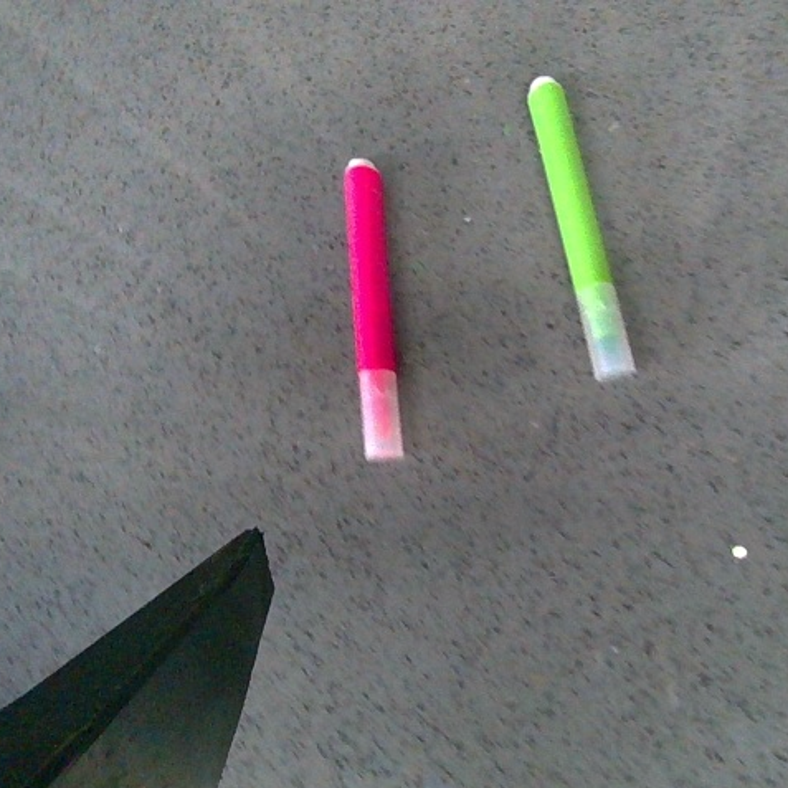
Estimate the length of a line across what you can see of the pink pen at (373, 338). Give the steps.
Real size ≈ 13.2 cm
Edge pixels: (360, 158), (383, 458)
Size in pixels = √((383 - 360)² + (458 - 158)²) = 301 px
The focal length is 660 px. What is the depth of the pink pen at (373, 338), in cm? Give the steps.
Depth = focal length × real size / size in pixels = 660 × 13.2 / 301 = 28.9 cm
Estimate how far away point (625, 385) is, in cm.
25.7
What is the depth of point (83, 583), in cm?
28.9
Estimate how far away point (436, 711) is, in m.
0.248
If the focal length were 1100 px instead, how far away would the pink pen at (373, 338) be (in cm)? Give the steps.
Depth = focal length × real size / size in pixels = 1100 × 13.2 / 301 = 48.2 cm
